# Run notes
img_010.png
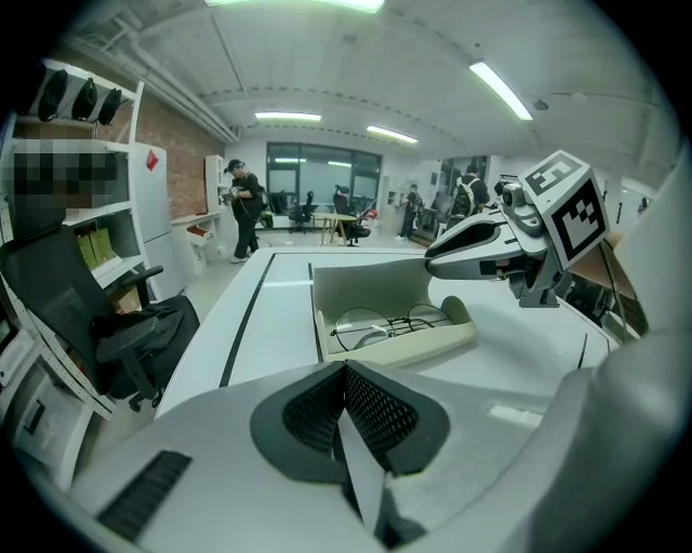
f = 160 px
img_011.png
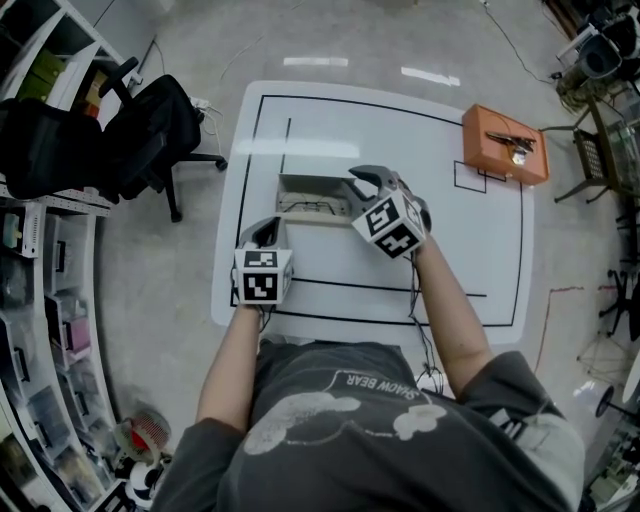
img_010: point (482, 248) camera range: 0.13m
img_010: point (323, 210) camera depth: 4.44m
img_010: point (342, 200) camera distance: 2.44m
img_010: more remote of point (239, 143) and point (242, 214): point (239, 143)
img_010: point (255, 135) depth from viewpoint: 3.13m
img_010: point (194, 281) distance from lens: 1.66m
